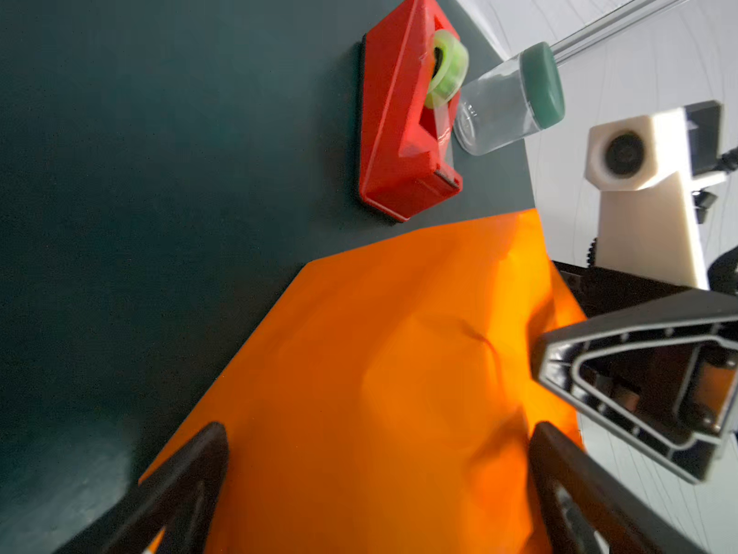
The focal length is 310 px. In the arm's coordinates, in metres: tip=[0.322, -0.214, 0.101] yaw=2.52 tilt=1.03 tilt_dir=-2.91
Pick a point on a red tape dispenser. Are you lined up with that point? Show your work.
Red tape dispenser: at (414, 51)
Going straight down, the gripper lands at: (375, 446)
Gap right in the image: about 0.080 m
Gap up in the image: about 0.226 m
Image right, in the arm's axes = (cos(yaw), sin(yaw)) = (cos(2.52), sin(2.52)) = (-0.813, 0.582)
Image up, in the arm's axes = (-sin(yaw), cos(yaw)) = (-0.582, -0.813)
Move = gap right * image right + gap up * image up = 0.080 * (-0.813, 0.582) + 0.226 * (-0.582, -0.813) = (-0.197, -0.137) m
Target = tip + move = (0.322, -0.214) + (-0.197, -0.137) = (0.125, -0.351) m
Length of the move = sqrt((-0.197)^2 + (-0.137)^2) = 0.240 m
Lined up (within 0.02 m)? 0.240 >= 0.02, so no
